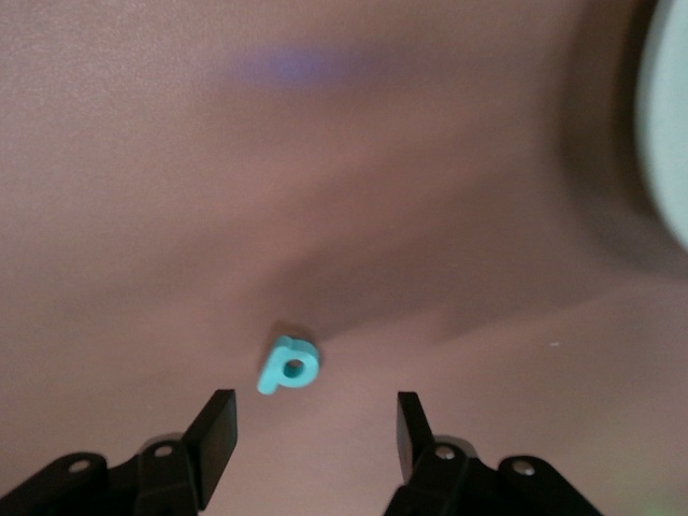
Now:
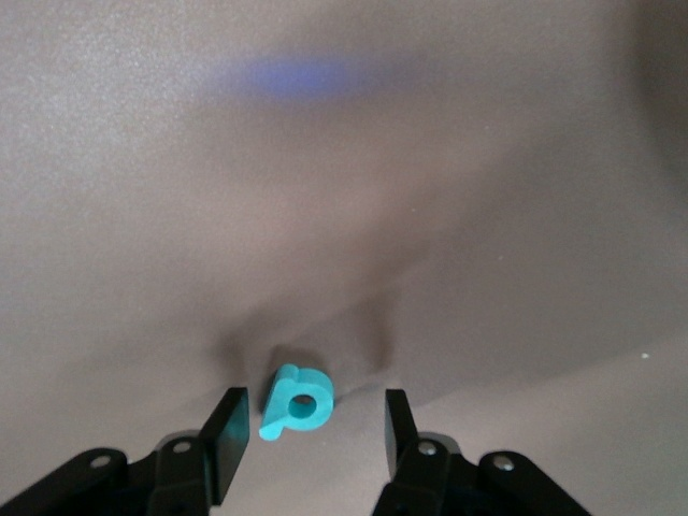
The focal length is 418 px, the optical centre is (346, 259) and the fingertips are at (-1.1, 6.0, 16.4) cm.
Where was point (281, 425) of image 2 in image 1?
[275, 382]
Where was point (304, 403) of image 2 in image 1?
[295, 366]
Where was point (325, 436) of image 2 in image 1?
[310, 392]
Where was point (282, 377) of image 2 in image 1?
[278, 345]
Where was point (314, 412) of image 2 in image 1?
[303, 373]
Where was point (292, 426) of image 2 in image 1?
[285, 383]
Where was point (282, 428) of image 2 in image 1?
[276, 385]
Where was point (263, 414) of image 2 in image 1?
[261, 373]
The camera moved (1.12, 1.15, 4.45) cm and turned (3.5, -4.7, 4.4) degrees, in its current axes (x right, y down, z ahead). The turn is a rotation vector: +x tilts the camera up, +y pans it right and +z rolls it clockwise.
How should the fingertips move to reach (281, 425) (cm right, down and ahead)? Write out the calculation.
Same point in image 1: (275, 382)
Lens distortion: small
With the camera's turn undone = (275, 382) rotated by (-3.5, 4.7, -4.4) degrees = (319, 413)
Parallax in x = 319 - 281 = 38 px
Pixels from centre = 319 - 346 = -27 px
Depth = (focal length · move right - pixels from centre · move ahead) / parallax = (418 · 1.12 - (-27) · 4.45) / 38 = (468.16 - (-120.15)) / 38 = 588.31 / 38 = 15.5 cm
Right of the camera = (x - centre x) · depth / focal length = (281 - 346) · 15.5 / 418 = -2.4 cm
Down from the camera = (y - centre y) · depth / focal length = (425 - 259) · 15.5 / 418 = 6.2 cm
From the fingertips = (right, down, depth) - fingertips = (-2.4, 6.2, 15.5) - (-1.1, 6.0, 16.4) = (-1.3, 0.2, -0.9) cm
Would closing now pinch that exact spot? yes
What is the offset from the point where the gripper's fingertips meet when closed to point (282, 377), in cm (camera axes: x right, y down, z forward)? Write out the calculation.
Same point in image 1: (278, 345)
Lens distortion: small
With the camera's turn undone = (278, 345) rotated by (-3.5, 4.7, -4.4) degrees = (320, 375)
Parallax in x = 320 - 282 = 38 px
Pixels from centre = 320 - 346 = -26 px
Depth = (focal length · move right - pixels from centre · move ahead) / parallax = (418 · 1.12 - (-26) · 4.45) / 38 = (468.16 - (-115.7)) / 38 = 583.86 / 38 = 15.4 cm
Right of the camera = (x - centre x) · depth / focal length = (282 - 346) · 15.4 / 418 = -2.4 cm
Down from the camera = (y - centre y) · depth / focal length = (377 - 259) · 15.4 / 418 = 4.3 cm
From the fingertips = (right, down, depth) - fingertips = (-2.4, 4.3, 15.4) - (-1.1, 6.0, 16.4) = (-1.3, -1.7, -1.0) cm
Would closing now pinch that exact spot? maybe
